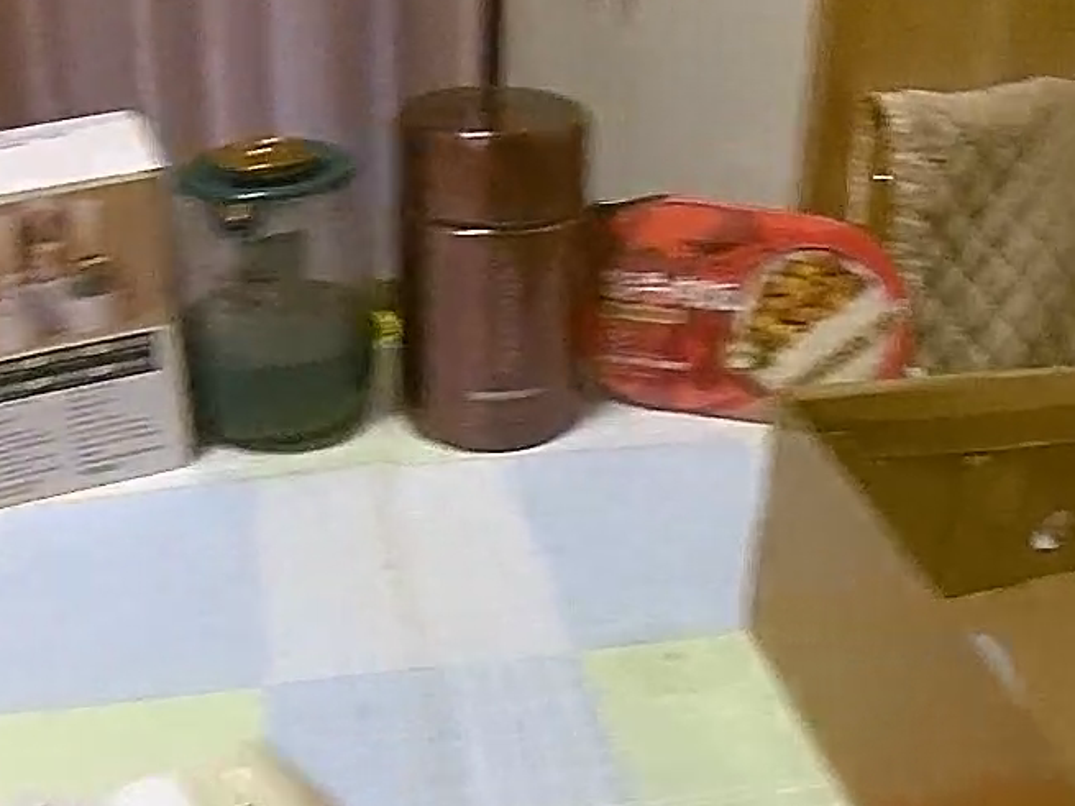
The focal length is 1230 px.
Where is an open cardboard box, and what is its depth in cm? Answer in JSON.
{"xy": [872, 639], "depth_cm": 45.6}
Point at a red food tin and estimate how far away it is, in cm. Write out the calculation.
Position in the image: (749, 317)
Opposite edges: (751, 420), (758, 206)
Span in pixels = sqrt((758 - 751)^2 + (420 - 206)^2) = 214 px
Real span ≈ 13.1 cm
Depth = focal length * real span / span in pixels = 1230 * 13.1 / 214 = 75.3 cm
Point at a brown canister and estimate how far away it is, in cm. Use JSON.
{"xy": [488, 270], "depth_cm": 66.0}
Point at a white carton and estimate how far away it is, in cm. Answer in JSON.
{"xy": [58, 311], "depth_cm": 60.6}
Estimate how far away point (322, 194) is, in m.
0.641
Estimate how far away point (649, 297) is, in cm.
73.3
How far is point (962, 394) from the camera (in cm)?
53.4
